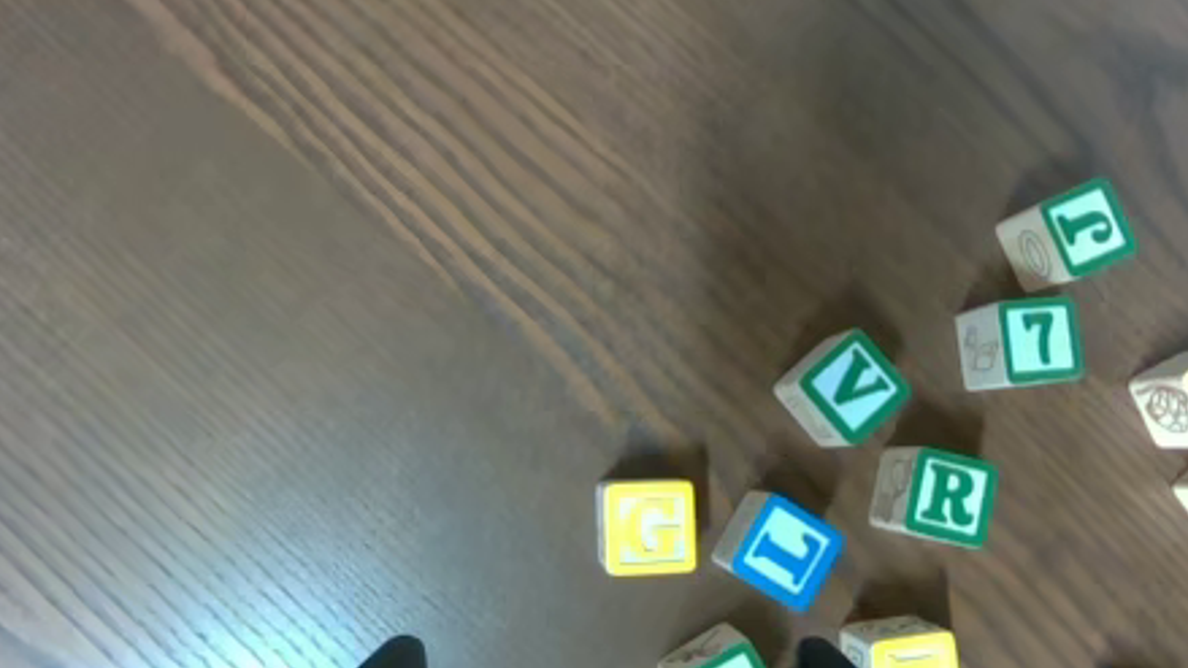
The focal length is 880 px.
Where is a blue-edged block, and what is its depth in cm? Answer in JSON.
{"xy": [783, 544], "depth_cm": 29.5}
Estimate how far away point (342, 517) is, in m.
0.311
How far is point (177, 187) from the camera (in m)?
0.316
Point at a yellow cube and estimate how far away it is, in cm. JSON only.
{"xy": [642, 504], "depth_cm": 29.2}
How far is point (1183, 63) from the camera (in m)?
0.358
